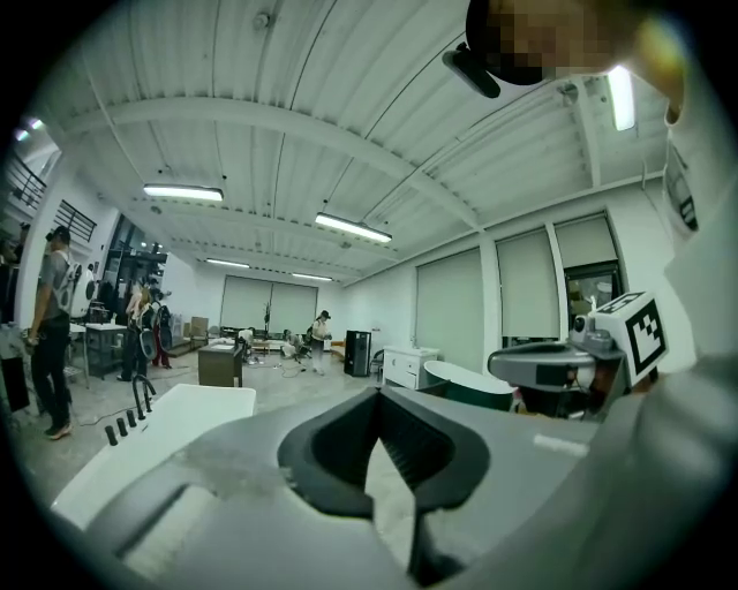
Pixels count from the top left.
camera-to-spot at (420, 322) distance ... 3.42 metres
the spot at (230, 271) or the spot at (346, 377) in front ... the spot at (346, 377)
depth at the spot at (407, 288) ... 3.69 metres
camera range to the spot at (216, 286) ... 4.10 metres
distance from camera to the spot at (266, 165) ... 1.47 metres
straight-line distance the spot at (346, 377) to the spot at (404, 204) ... 3.49 metres
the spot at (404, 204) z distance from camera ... 2.20 metres
